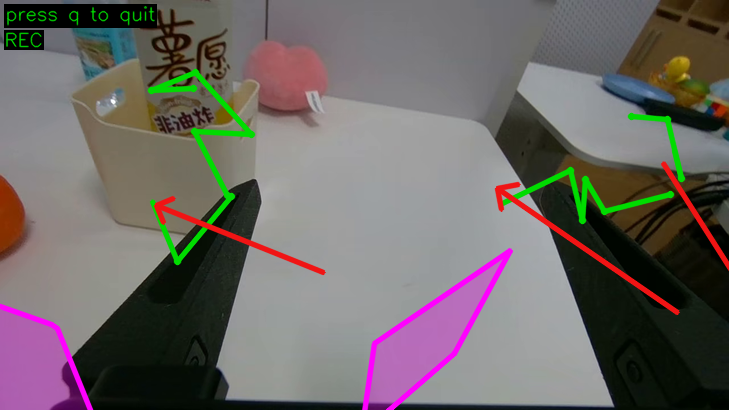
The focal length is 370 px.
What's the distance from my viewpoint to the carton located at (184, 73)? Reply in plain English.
The carton located at (184, 73) sits about 25.1 centimeters away.
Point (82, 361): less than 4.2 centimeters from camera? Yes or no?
no
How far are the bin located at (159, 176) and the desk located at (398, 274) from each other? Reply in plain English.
The distance is about 22.5 centimeters.
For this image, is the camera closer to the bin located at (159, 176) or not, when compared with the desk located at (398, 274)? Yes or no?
yes
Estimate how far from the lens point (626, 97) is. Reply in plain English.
The camera is 103.7 centimeters from point (626, 97).
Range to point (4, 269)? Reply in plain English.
28.2 centimeters.
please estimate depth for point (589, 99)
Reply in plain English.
Its depth is about 95.1 centimeters.
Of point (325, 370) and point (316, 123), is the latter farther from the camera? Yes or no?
yes
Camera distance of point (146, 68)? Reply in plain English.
24.5 centimeters.
